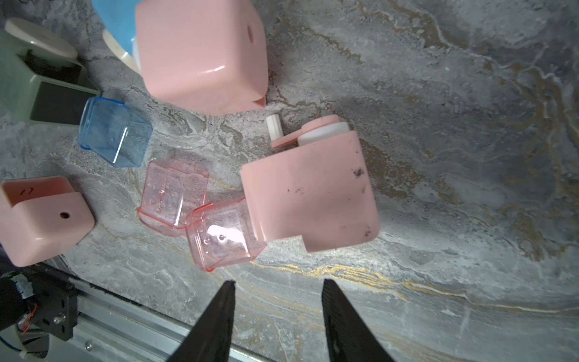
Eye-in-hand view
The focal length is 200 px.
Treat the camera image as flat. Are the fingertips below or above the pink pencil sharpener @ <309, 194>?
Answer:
Below
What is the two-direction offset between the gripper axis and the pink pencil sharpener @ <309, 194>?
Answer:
Right 16 millimeters, up 26 millimeters
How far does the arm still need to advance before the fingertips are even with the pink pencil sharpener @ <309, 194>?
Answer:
Approx. 42 millimeters
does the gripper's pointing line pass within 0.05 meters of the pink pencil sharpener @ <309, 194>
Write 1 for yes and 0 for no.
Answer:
1
